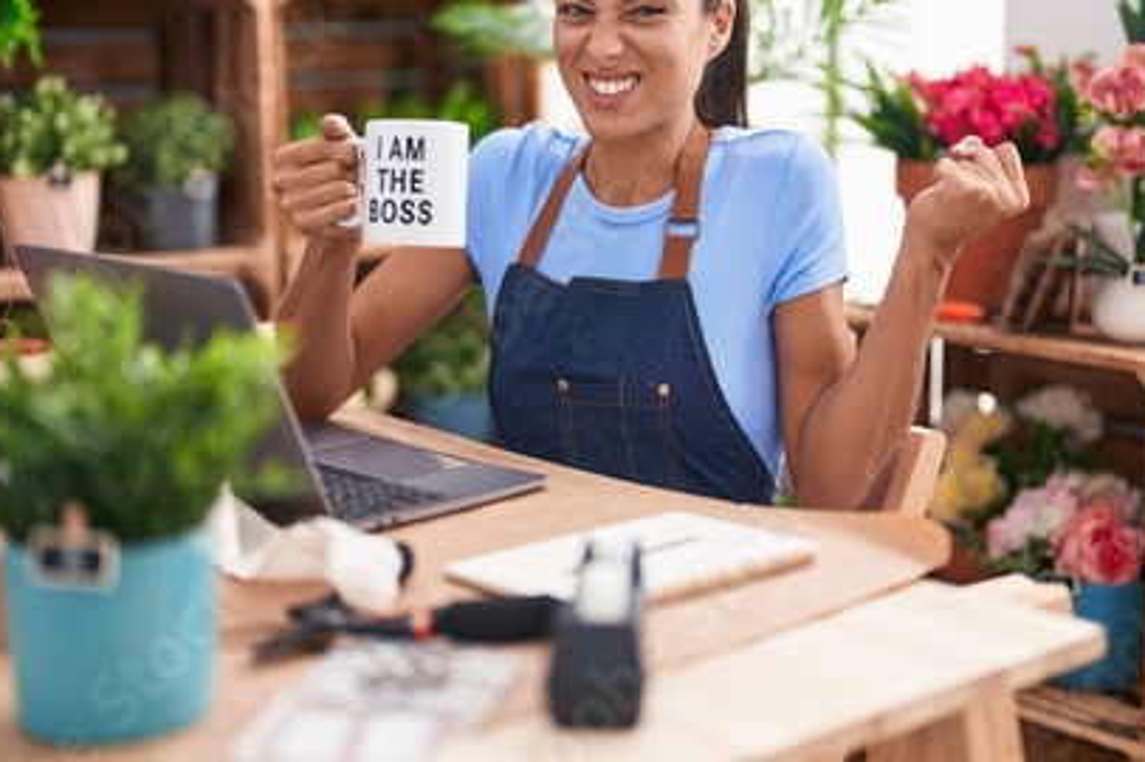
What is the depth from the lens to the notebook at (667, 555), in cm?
125.7
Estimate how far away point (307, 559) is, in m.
1.231
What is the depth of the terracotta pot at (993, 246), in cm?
280.9
